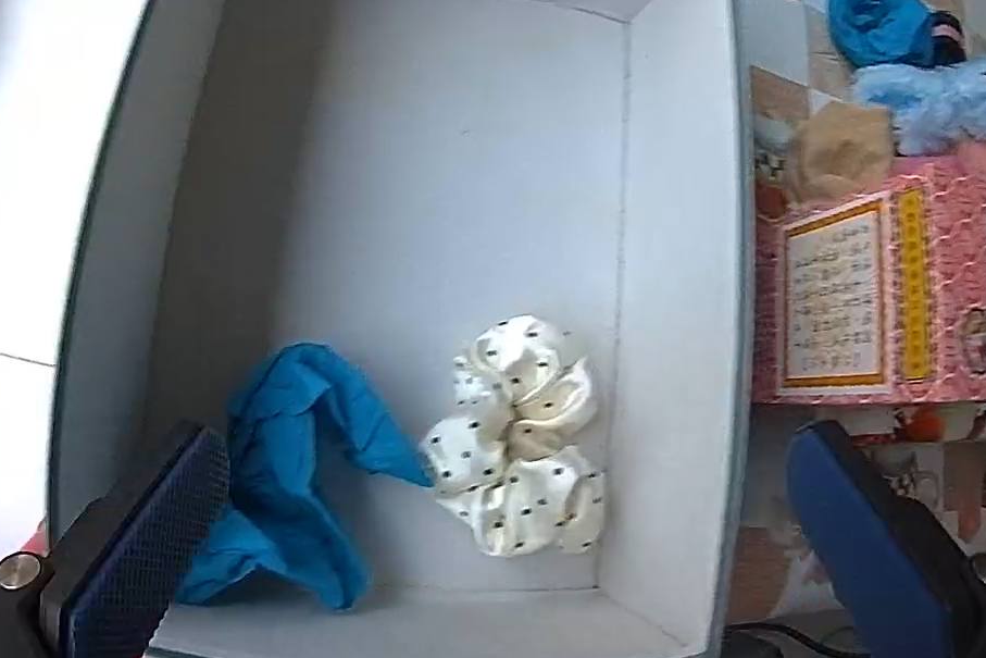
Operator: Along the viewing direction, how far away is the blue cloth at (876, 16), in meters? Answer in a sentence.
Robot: The camera sees the blue cloth at (876, 16) at a depth of 0.35 meters.
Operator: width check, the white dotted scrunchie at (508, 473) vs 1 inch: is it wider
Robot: Yes.
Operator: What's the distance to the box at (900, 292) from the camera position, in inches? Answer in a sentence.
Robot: The distance from the camera to the box at (900, 292) is 7 inches.
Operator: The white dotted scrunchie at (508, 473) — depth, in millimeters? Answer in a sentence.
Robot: Seen from the camera, the white dotted scrunchie at (508, 473) lies at a depth of 237 millimeters.
